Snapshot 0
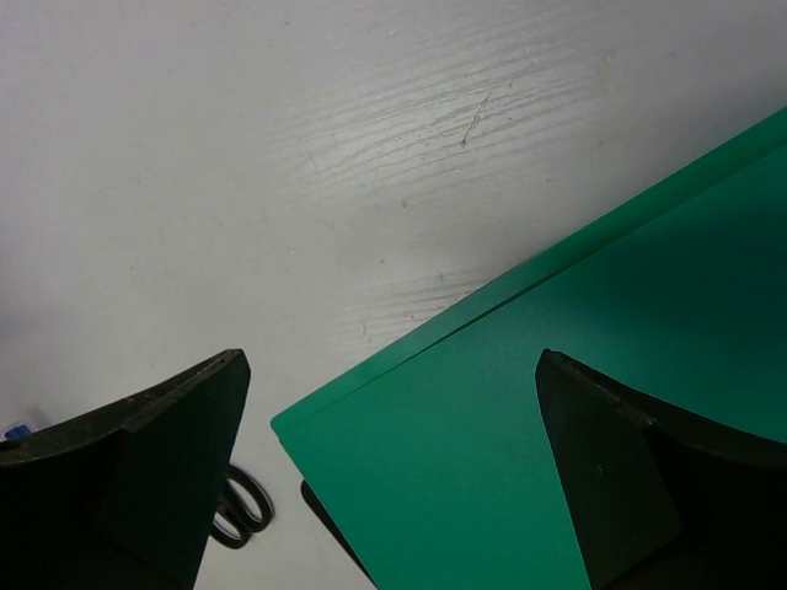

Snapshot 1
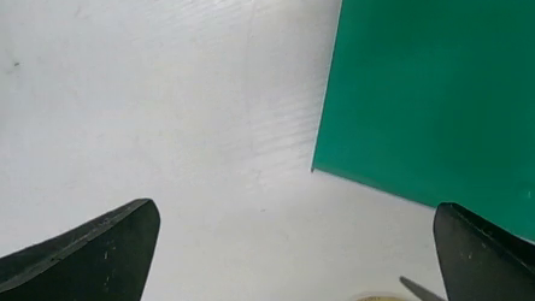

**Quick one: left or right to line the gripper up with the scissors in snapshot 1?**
Right.

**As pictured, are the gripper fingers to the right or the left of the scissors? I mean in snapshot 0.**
Right.

